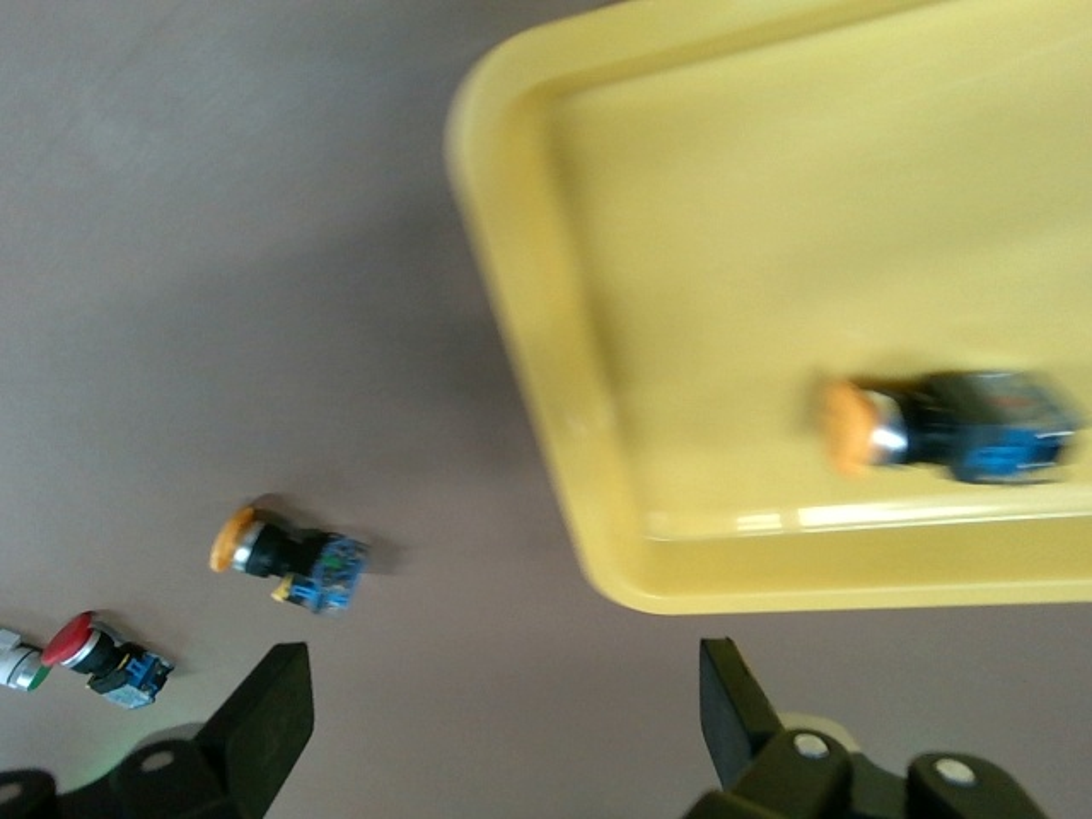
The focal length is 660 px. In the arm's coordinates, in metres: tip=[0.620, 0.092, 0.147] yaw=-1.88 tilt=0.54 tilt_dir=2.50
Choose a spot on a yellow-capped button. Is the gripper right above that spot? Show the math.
Yellow-capped button: at (947, 429)
Where the gripper would land: (582, 364)
Offset right in the picture ≈ 0.137 m
Offset up in the picture ≈ -0.002 m
Picture right, in the arm's axes = (cos(yaw), sin(yaw)) = (cos(-1.88), sin(-1.88)) = (-0.304, -0.953)
Picture up, in the arm's axes = (-sin(yaw), cos(yaw)) = (0.953, -0.304)
Move = offset right × picture right + offset up × picture up = 0.137 × (-0.304, -0.953) + (-0.002) × (0.953, -0.304) = (-0.044, -0.130) m
Target = tip + move = (0.620, 0.092) + (-0.044, -0.130) = (0.576, -0.038) m
Length of the move = √((-0.044)² + (-0.130)²) = 0.137 m
Lined up (within 0.02 m)? 0.137 ≥ 0.02, so no
